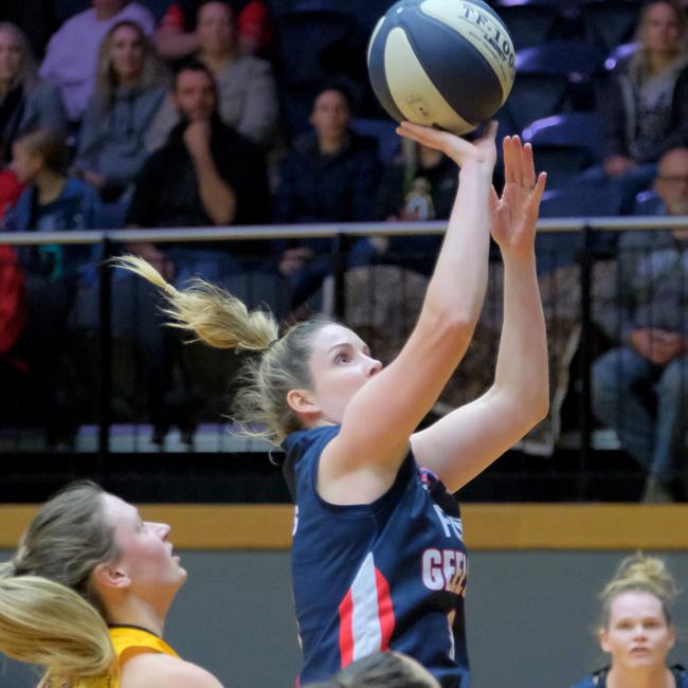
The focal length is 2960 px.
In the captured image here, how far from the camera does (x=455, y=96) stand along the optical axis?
5301mm

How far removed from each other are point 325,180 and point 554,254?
1.42 metres

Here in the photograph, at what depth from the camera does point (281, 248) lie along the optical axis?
43.2 feet

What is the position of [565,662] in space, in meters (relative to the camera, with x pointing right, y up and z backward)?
(0.83, -1.19, -11.06)

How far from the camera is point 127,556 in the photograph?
487 centimetres

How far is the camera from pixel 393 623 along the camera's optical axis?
476 centimetres

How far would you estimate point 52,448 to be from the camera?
12250 millimetres

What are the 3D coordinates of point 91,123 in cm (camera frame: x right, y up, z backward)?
(-122, 106, -1427)

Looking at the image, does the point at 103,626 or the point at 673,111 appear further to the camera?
the point at 673,111

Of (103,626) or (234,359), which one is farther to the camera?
(234,359)

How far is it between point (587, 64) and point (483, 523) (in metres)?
3.92

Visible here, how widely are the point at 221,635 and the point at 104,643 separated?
23.1ft

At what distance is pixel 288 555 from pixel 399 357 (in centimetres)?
659

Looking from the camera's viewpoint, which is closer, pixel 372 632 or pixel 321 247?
pixel 372 632

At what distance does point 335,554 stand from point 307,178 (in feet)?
27.4

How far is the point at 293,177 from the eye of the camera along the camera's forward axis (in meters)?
13.2

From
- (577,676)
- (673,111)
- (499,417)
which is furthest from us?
(673,111)

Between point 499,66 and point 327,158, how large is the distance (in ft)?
25.0

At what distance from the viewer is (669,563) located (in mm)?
10953

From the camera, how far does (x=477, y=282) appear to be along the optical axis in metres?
4.76

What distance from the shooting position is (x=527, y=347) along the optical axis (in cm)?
543

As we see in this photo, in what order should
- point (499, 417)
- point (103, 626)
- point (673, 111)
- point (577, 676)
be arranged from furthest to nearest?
point (673, 111), point (577, 676), point (499, 417), point (103, 626)

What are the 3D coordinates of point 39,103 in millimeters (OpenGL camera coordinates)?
(-1495, 1183, -14539)
